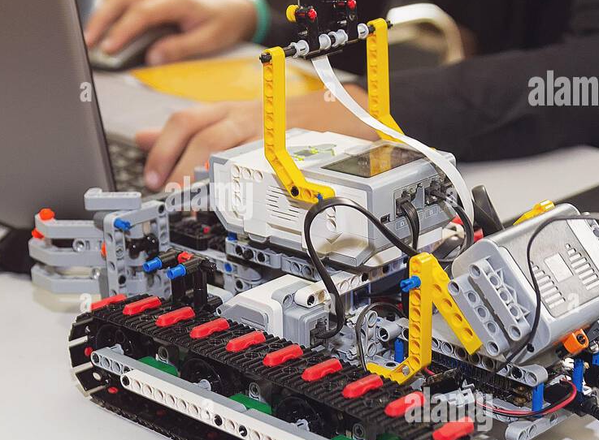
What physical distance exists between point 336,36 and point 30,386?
34cm

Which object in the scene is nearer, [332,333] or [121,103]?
[332,333]

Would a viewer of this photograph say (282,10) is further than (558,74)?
Yes

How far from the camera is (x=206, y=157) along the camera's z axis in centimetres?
104

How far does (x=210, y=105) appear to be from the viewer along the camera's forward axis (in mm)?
1089

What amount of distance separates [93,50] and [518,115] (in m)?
0.63

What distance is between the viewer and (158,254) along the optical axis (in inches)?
31.8

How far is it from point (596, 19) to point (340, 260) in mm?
726

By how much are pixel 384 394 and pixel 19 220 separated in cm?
49

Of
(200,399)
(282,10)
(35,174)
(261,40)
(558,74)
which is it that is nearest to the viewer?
(200,399)

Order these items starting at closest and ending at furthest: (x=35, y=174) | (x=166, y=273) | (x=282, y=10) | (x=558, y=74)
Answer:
1. (x=166, y=273)
2. (x=35, y=174)
3. (x=558, y=74)
4. (x=282, y=10)

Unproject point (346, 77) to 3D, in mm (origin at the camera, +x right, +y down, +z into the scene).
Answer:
(61, -186, 1375)

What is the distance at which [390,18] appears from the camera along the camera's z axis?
1057mm

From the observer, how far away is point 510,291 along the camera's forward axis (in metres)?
0.64

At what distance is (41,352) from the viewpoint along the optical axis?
0.82 m

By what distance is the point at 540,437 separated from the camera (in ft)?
2.37

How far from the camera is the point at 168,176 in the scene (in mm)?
1060

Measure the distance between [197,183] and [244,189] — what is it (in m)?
0.12

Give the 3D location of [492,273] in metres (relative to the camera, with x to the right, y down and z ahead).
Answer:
(0.12, 0.03, 0.64)

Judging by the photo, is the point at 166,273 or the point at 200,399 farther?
the point at 166,273

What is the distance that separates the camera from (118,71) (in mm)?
1473

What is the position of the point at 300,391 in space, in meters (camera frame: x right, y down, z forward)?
(0.00, 0.10, 0.64)

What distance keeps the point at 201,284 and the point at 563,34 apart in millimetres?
847
